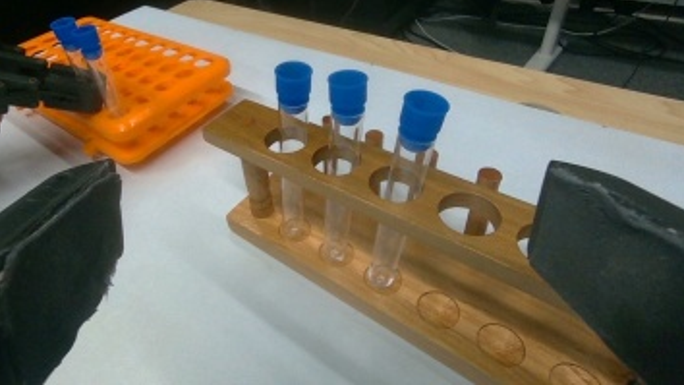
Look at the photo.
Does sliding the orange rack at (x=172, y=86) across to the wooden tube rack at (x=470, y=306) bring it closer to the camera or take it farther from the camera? Closer
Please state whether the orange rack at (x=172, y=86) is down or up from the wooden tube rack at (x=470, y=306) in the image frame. Up
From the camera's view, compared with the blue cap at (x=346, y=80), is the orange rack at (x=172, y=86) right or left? Left
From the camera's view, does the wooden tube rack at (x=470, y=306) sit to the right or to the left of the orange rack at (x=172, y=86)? Right
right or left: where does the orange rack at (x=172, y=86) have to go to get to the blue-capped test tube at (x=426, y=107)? Right
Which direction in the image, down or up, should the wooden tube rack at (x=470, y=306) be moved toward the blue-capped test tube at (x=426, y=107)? Up
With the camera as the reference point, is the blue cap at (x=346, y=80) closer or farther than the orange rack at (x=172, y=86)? Closer
